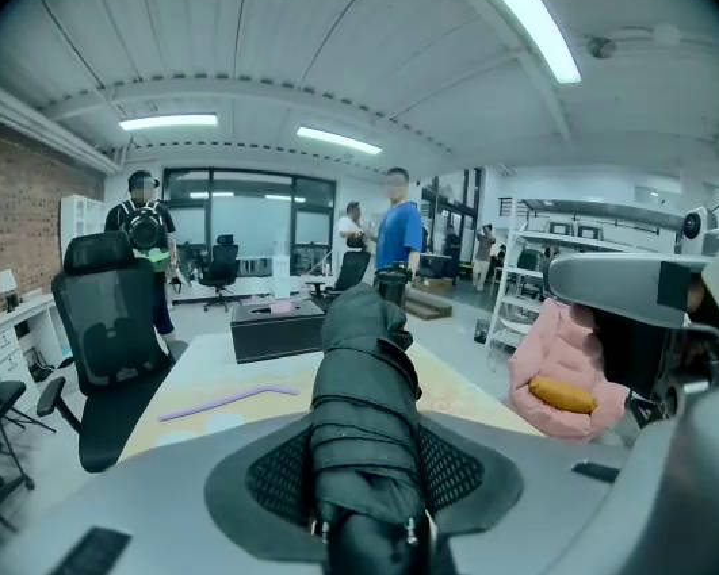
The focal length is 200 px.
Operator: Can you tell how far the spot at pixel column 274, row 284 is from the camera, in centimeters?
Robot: 385.4 cm.
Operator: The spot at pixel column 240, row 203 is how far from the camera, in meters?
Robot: 3.713 m.
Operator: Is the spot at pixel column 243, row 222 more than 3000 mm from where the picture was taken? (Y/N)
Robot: Y.
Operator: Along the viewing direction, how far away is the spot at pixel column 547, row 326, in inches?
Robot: 38.5 in.
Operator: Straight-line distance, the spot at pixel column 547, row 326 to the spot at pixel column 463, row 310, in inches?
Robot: 105.2 in.
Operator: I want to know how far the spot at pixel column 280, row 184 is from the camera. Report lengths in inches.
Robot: 159.1 in.
